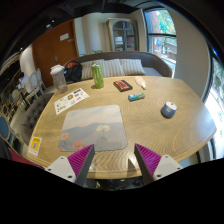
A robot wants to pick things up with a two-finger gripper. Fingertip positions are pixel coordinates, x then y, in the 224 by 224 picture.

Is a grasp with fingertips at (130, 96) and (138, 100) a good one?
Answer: Yes

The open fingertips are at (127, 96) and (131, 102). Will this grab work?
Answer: Yes

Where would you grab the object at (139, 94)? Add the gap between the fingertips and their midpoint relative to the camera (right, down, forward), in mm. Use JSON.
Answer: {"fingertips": [[127, 96], [132, 102]], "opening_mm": 56, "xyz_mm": [86, -62, 425]}

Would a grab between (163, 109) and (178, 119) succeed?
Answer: No

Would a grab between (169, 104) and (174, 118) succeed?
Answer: Yes

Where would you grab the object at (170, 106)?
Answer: [[160, 107], [175, 115]]

